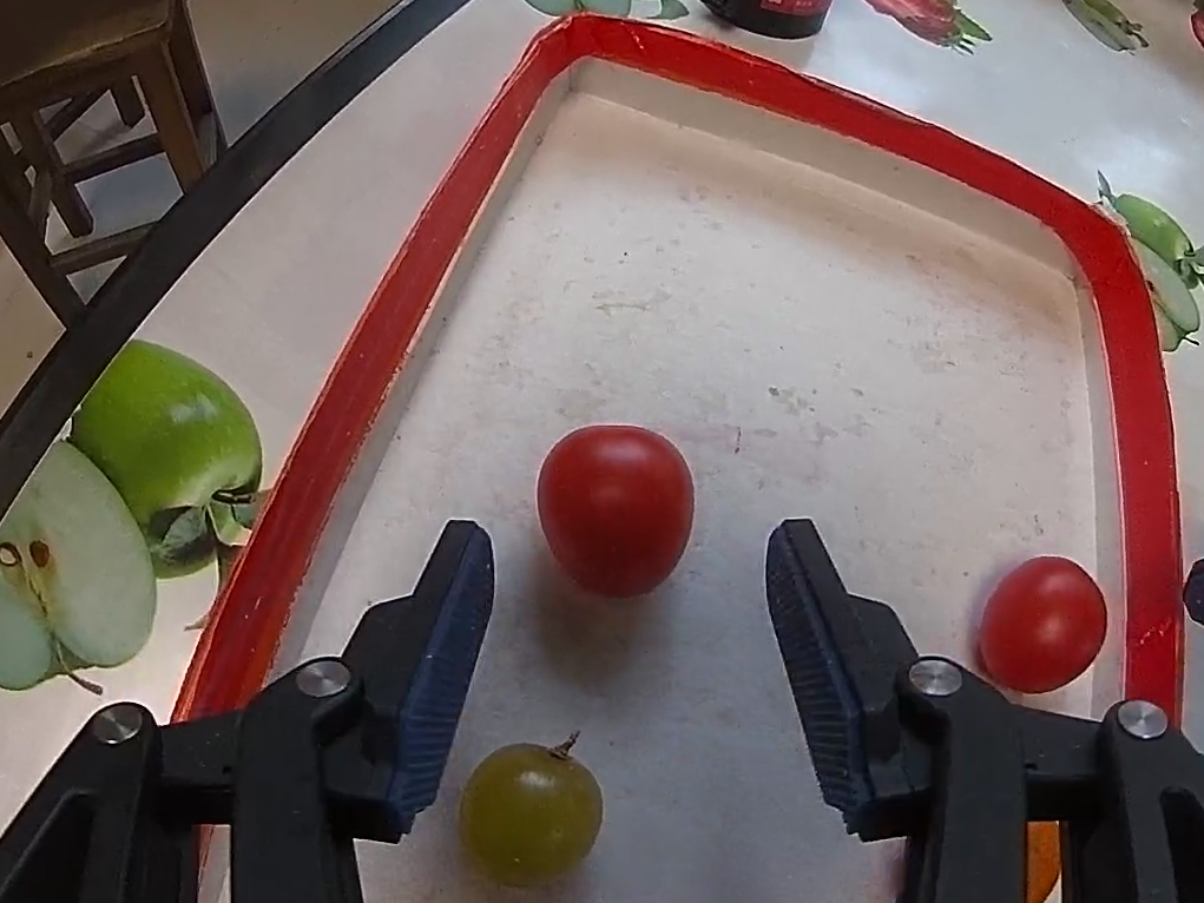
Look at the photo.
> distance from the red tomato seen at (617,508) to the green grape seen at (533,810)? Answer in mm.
~58 mm
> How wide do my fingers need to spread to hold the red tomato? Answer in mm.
~30 mm
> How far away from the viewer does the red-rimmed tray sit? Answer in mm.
~193 mm
